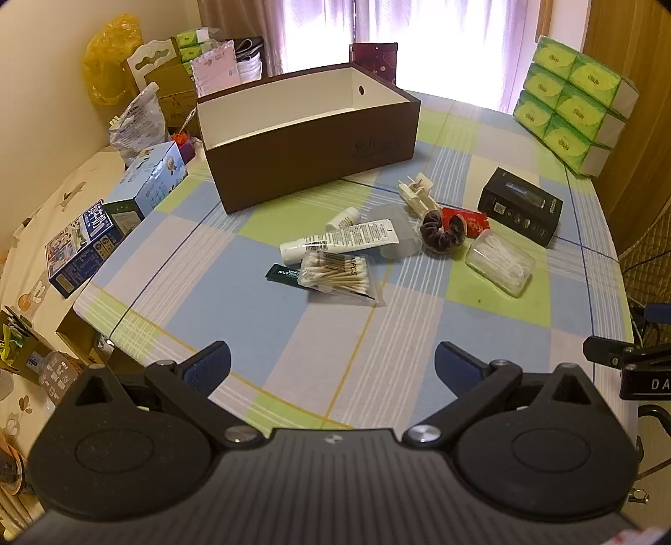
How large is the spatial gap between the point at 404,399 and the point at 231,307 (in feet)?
0.718

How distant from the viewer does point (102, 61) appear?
922 millimetres

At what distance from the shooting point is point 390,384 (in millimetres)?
290

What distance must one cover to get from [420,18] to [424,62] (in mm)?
248

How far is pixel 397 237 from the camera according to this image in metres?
0.371

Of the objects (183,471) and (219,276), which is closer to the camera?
(183,471)

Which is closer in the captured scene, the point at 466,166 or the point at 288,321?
the point at 288,321

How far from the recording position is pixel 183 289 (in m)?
0.370

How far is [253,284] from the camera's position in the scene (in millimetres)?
373

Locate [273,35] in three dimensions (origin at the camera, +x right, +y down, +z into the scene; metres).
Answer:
(-0.332, -1.293, 1.357)

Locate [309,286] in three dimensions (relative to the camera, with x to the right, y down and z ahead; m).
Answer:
(-0.026, 0.019, 0.337)

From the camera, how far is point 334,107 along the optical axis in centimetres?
63.9

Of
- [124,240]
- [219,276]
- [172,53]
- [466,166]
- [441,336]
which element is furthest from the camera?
[172,53]

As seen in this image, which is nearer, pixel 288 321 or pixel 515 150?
pixel 288 321

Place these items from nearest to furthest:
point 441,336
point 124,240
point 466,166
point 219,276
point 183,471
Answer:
1. point 183,471
2. point 441,336
3. point 219,276
4. point 124,240
5. point 466,166

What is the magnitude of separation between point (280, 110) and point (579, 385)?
2.204 ft

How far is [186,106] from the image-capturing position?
3.581ft

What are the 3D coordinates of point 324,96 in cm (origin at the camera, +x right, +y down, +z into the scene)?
(-2.0, -37.5, 60.9)

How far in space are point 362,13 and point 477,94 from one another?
28.30 inches

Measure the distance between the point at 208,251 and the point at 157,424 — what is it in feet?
1.257

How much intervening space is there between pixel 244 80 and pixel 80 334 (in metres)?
1.446

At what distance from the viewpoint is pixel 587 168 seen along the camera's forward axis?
47.3 centimetres

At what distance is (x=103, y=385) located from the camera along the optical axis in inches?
2.79
